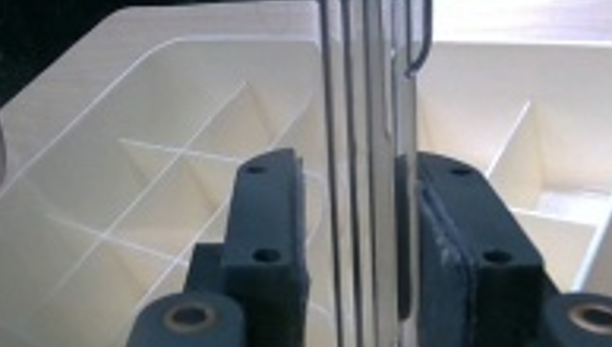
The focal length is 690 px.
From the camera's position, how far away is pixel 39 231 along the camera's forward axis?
23.5 cm

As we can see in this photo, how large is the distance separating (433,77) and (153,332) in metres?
0.27

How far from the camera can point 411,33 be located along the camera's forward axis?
0.08 meters

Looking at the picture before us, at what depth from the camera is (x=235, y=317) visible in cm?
7.1

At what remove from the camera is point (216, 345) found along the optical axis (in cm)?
6.7

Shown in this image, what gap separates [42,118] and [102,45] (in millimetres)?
45

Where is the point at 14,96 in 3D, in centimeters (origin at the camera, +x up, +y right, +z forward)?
(2.6, -9.8, 22.8)

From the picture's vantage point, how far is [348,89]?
83 millimetres

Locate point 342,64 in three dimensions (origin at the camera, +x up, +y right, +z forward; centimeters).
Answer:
(1.3, 0.4, 8.2)

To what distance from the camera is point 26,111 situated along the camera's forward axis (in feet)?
0.74

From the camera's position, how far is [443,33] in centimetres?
45.9

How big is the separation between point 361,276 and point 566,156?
24.3 cm

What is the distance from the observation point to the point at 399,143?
85 millimetres

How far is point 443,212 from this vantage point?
3.58 inches

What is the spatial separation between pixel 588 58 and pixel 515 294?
0.719 feet

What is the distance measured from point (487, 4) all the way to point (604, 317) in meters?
0.42

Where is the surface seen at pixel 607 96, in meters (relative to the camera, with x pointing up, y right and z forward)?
(0.031, 0.120, 0.275)
